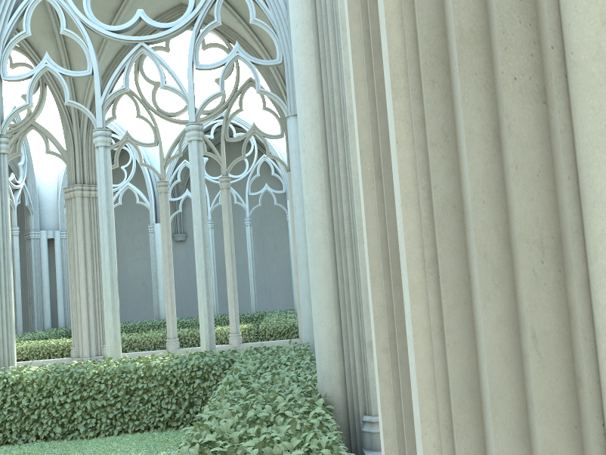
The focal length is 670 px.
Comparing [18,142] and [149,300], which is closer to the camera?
[18,142]

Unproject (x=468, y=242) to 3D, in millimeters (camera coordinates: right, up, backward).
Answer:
(215, -20, -862)

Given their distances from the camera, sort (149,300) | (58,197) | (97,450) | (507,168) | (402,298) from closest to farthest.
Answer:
(507,168)
(402,298)
(97,450)
(58,197)
(149,300)

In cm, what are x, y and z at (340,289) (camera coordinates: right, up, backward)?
(26, -42, -459)

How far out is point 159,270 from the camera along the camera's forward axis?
2198cm

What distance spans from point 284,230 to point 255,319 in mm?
6247

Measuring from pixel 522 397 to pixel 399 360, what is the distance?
462 mm

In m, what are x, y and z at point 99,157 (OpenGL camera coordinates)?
(-2.82, 0.97, -9.38)

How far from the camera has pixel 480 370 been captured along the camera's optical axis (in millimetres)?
848

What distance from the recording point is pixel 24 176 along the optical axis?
2107 centimetres

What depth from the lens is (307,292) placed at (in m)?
9.22

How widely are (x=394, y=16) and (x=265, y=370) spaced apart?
594 cm

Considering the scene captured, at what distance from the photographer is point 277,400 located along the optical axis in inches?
176

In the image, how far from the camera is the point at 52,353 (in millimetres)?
14163

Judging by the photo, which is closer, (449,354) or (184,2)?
(449,354)

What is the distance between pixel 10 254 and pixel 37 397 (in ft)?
7.31

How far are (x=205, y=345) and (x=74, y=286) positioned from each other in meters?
5.65

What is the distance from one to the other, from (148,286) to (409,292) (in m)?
26.3

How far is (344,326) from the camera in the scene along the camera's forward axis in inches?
180

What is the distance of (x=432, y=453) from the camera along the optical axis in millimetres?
882

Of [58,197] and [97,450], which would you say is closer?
[97,450]

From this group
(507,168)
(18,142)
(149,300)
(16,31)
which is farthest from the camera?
(149,300)

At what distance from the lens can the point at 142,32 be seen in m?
14.3
